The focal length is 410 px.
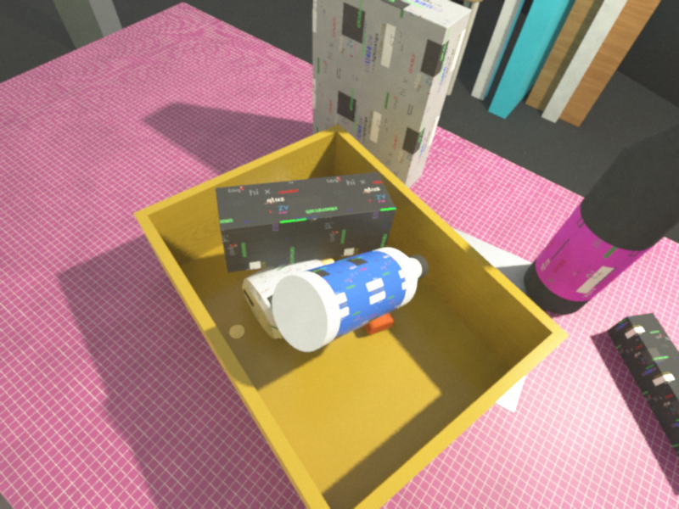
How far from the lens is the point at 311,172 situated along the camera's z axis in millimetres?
619

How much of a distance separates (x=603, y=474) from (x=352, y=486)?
0.927 feet

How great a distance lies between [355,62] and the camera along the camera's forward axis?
577mm

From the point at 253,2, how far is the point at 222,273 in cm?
247.6

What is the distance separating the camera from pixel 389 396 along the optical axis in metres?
0.50

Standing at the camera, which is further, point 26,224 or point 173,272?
point 26,224

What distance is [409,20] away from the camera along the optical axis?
1.601 feet

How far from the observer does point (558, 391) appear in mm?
516

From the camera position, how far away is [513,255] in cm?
63.1

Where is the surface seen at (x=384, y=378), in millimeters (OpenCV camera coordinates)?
(56, 153, 509)

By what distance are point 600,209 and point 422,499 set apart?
36.3 centimetres

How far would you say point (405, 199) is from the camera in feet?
1.74

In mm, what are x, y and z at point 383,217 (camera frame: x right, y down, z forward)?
(50, -42, 473)

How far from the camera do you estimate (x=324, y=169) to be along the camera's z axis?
0.63 m

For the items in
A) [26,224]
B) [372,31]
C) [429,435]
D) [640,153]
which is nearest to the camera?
[640,153]

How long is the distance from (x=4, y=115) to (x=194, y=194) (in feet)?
1.70

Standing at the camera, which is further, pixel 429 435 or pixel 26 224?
pixel 26 224

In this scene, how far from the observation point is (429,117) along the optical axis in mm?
583

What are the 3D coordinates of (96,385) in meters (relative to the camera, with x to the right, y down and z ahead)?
(-0.287, 0.155, 0.489)

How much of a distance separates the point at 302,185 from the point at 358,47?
0.740ft

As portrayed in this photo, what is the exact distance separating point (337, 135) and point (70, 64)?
2.092ft

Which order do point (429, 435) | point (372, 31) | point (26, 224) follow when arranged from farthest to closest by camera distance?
1. point (26, 224)
2. point (372, 31)
3. point (429, 435)

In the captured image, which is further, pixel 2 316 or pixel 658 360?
pixel 2 316
